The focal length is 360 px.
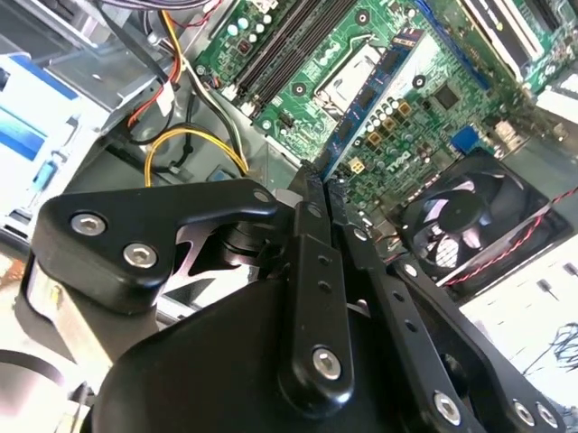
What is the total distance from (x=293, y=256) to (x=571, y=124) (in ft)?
0.972

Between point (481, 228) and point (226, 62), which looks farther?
point (226, 62)

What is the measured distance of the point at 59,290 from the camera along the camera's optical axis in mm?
72

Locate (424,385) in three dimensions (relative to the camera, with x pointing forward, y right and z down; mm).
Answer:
(67, 26, 32)

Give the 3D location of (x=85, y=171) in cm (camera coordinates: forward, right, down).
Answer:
(33.2, -18.9, -4.0)

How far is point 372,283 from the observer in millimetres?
95

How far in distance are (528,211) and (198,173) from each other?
28.1 cm

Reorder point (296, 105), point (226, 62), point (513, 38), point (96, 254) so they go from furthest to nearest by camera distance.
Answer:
point (296, 105), point (226, 62), point (513, 38), point (96, 254)

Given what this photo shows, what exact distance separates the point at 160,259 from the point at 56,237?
0.065 ft

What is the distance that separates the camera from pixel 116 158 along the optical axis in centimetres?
33.0

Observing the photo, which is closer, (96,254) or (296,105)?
(96,254)

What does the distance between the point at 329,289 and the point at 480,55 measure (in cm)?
25.3

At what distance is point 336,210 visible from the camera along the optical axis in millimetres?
137

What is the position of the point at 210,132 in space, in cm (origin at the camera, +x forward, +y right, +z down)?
(31.3, -6.7, -7.2)

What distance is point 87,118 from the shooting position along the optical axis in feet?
0.572

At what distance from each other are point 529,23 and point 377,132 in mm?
143

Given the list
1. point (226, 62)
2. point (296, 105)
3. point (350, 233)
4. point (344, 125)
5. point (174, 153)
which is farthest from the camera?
point (174, 153)

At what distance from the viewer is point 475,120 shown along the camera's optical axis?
1.092 ft

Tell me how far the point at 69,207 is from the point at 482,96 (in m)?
0.348

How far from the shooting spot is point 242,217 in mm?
106

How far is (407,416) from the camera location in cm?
6.5

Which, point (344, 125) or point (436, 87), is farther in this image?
point (436, 87)

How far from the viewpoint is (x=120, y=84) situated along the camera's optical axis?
0.639ft
